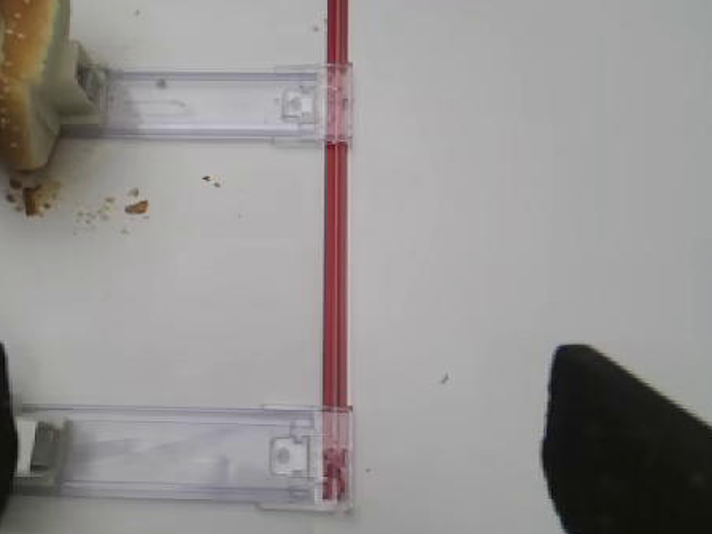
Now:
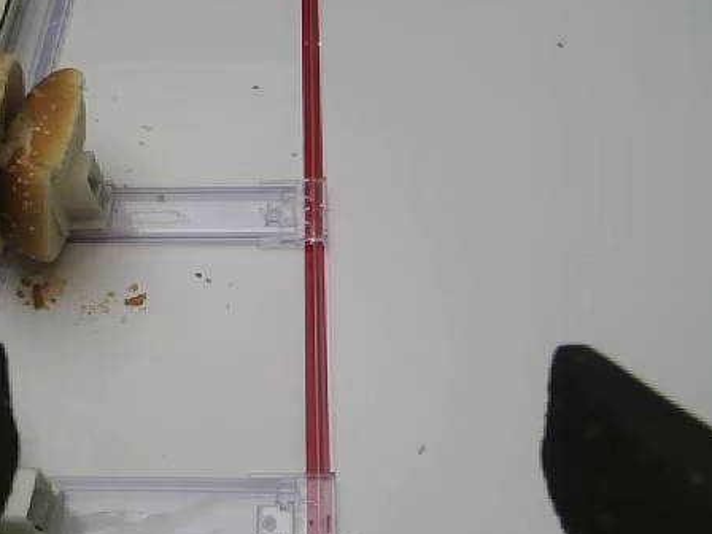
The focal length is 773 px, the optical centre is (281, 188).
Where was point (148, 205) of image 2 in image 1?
[148, 94]
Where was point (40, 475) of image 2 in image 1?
[41, 424]
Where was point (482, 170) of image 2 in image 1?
[532, 54]
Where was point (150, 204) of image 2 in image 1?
[149, 92]
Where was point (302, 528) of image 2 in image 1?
[317, 462]
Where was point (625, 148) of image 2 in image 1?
[701, 26]
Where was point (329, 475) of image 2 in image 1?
[346, 409]
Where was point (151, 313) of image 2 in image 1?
[155, 223]
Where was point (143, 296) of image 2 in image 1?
[145, 203]
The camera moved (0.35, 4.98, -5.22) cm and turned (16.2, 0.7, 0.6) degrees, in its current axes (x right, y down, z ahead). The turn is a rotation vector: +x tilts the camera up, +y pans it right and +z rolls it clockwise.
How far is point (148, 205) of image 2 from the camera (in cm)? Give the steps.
Match in image 1: (148, 94)
Lens distortion: small
Corrected for the turn = (148, 94) rotated by (-16.2, -0.7, -0.6) degrees = (138, 316)
Disparity in y = 316 − 205 = 111 px
Pixels from centre = 316 − 188 = 128 px
Depth = (focal length × move down − pixels from centre × move ahead) ÷ disparity = (773 × 4.98 − 128 × (-5.22)) ÷ 111 = (3849.54 − (-668.16)) ÷ 111 = 4517.7 ÷ 111 = 40.7 cm
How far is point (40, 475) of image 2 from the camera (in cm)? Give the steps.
Match in image 1: (41, 424)
Lens distortion: small
Corrected for the turn = (41, 424) rotated by (-16.2, -0.7, -0.6) degrees = (-1, 698)
Disparity in y = 698 − 475 = 223 px
Pixels from centre = 698 − 188 = 510 px
Depth = (focal length × move down − pixels from centre × move ahead) ÷ disparity = (773 × 4.98 − 510 × (-5.22)) ÷ 223 = (3849.54 − (-2662.2)) ÷ 223 = 6511.74 ÷ 223 = 29.2 cm
